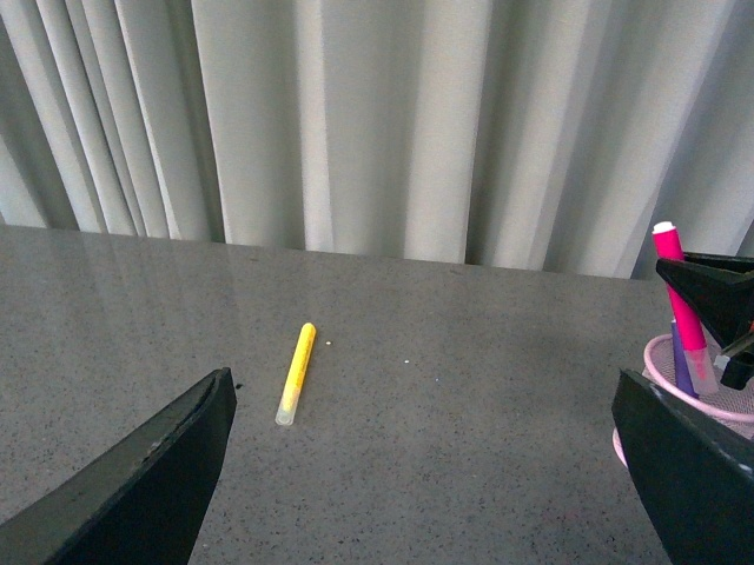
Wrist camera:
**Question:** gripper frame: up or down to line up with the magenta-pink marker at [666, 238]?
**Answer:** Down.

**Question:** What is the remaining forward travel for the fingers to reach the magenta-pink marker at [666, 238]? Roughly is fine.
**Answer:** 0.21 m.

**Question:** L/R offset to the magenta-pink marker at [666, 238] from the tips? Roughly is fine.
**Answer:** Right: 0.18 m.

